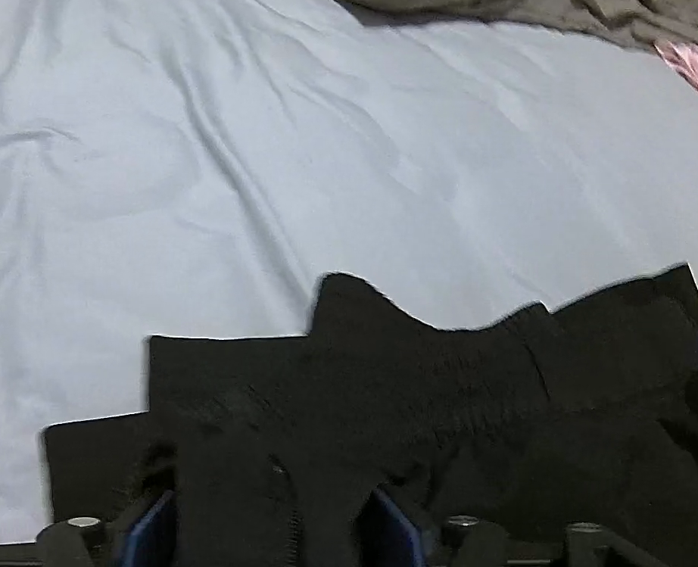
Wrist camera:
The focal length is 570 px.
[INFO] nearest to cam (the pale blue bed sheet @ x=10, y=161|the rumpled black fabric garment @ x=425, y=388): rumpled black fabric garment
